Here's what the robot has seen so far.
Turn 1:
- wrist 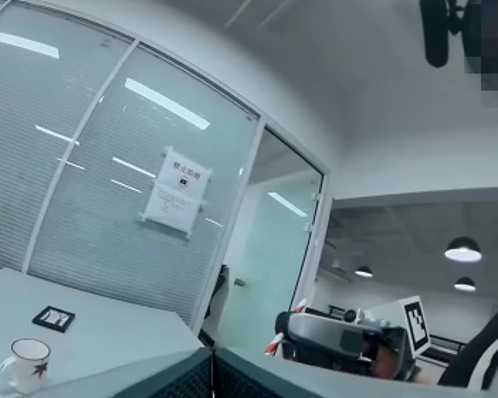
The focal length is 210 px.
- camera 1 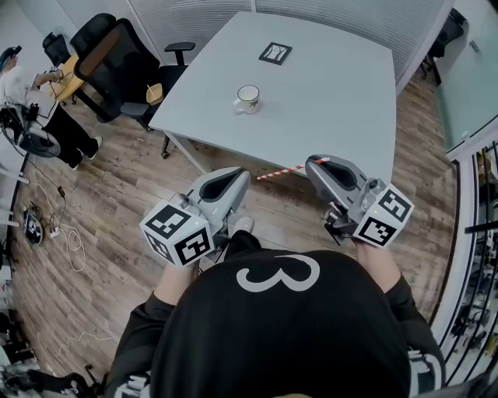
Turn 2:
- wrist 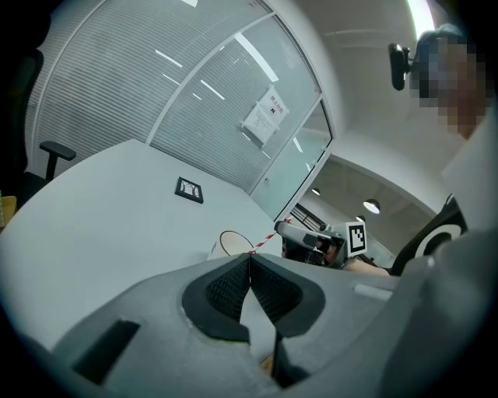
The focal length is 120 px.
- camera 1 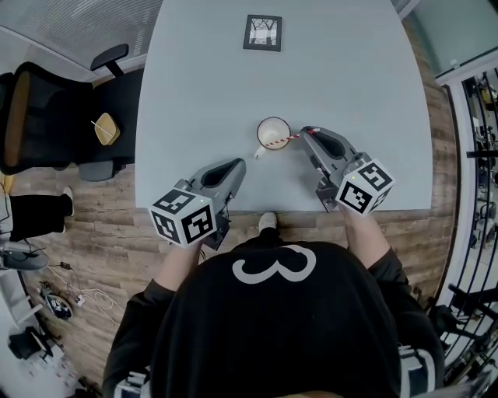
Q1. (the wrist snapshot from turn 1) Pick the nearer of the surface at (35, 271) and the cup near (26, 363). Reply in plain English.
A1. That's the cup near (26, 363).

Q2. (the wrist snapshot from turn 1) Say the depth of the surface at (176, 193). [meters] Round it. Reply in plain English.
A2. It's roughly 1.29 m from the lens.

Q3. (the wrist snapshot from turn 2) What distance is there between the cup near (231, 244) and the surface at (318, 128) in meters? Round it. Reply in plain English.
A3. About 2.09 m, straight-line.

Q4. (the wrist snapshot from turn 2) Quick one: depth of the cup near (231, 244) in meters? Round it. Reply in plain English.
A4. 0.23 m, roughly.

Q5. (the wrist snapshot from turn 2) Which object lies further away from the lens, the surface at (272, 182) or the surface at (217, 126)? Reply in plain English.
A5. Probably the surface at (272, 182).

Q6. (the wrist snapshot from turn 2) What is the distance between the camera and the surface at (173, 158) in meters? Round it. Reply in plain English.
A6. 0.71 m.

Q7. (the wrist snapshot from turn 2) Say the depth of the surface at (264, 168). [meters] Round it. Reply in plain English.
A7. 1.30 m.

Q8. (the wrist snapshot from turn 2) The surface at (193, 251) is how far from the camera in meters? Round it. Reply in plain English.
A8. The depth is 0.24 m.

